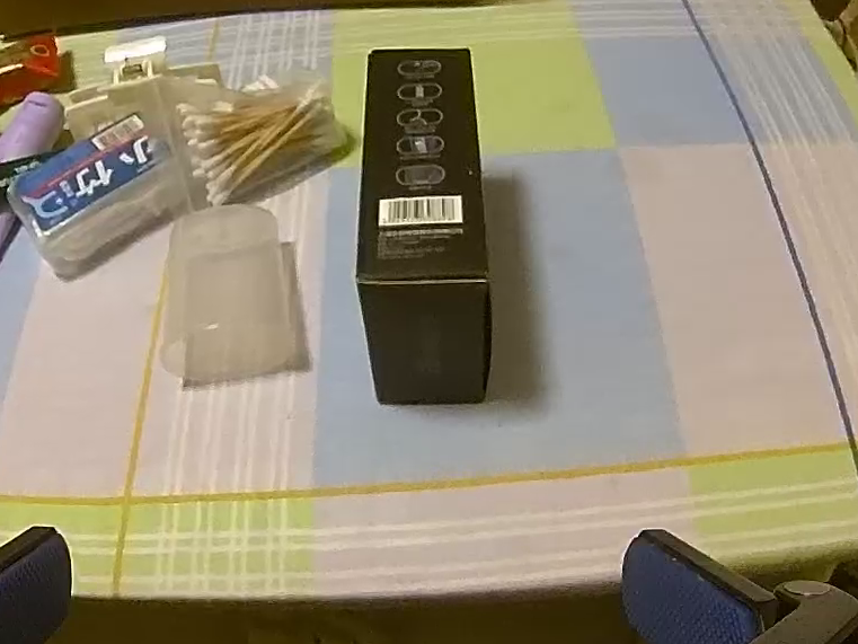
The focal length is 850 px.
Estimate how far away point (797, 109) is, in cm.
40.4
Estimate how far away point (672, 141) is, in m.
0.40
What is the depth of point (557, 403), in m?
0.33
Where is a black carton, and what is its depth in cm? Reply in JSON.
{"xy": [421, 222], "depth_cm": 28.4}
